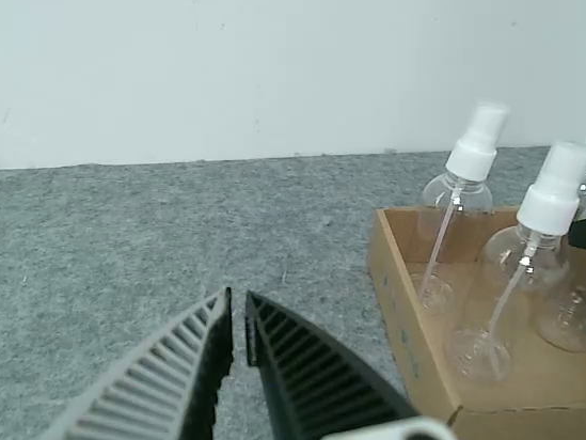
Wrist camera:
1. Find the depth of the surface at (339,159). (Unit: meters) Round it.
0.45 m
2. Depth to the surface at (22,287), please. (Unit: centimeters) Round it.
32 cm
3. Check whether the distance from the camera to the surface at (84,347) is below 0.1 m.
No
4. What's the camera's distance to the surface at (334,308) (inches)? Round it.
13 in
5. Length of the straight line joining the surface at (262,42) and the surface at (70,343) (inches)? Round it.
11 in
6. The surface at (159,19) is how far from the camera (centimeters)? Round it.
39 cm
